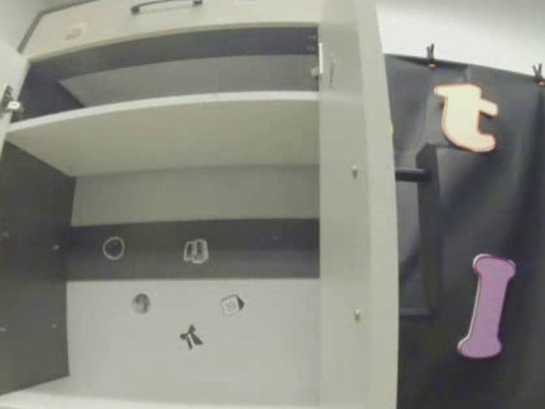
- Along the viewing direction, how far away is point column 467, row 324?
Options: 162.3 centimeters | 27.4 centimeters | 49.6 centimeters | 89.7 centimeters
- 89.7 centimeters
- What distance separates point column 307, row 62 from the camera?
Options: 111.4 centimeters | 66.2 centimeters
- 66.2 centimeters
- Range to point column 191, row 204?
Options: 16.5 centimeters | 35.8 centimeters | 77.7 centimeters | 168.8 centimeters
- 77.7 centimeters
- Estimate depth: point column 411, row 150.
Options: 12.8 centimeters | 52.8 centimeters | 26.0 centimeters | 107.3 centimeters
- 107.3 centimeters
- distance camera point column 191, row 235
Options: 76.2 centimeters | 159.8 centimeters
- 76.2 centimeters
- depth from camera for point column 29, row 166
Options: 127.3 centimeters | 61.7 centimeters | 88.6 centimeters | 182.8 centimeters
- 61.7 centimeters
